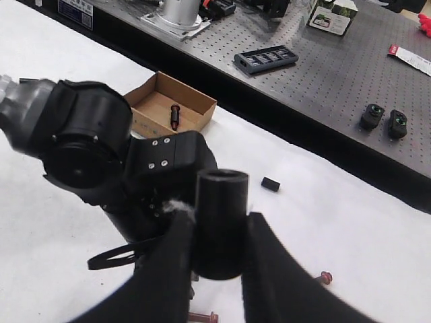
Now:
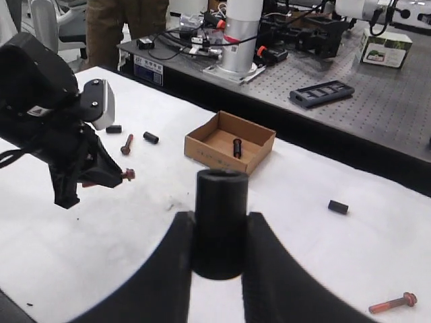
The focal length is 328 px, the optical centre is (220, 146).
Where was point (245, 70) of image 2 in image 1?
[189, 23]
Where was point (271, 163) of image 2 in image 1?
[209, 134]
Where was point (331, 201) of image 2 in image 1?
[265, 178]
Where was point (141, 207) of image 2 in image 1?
hidden
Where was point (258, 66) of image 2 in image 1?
[203, 20]
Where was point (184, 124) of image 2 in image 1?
[117, 82]
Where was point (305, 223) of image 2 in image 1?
hidden
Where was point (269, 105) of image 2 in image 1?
[212, 68]
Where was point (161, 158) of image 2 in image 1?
hidden
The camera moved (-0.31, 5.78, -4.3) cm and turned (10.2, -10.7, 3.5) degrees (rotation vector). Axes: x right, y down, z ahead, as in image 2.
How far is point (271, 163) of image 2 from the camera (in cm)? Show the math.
Match in image 1: (209, 134)
Lens distortion: small
Without the rotation = (209, 134) rotated by (-10.2, 10.7, -3.5) degrees = (272, 192)
Shift in y = 192 - 163 = 29 px
Pixels from centre = 192 - 146 = 46 px
Depth = (focal length * move down - pixels from centre * move ahead) / shift = (328 * 5.78 - 46 * (-4.3)) / 29 = (1895.84 - (-197.8)) / 29 = 2093.64 / 29 = 72.2 cm
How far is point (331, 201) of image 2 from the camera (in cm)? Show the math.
Match in image 1: (265, 178)
Lens distortion: small
Without the rotation = (265, 178) rotated by (-10.2, 10.7, -3.5) degrees = (337, 237)
Shift in y = 237 - 201 = 36 px
Pixels from centre = 237 - 146 = 91 px
Depth = (focal length * move down - pixels from centre * move ahead) / shift = (328 * 5.78 - 91 * (-4.3)) / 36 = (1895.84 - (-391.3)) / 36 = 2287.14 / 36 = 63.5 cm
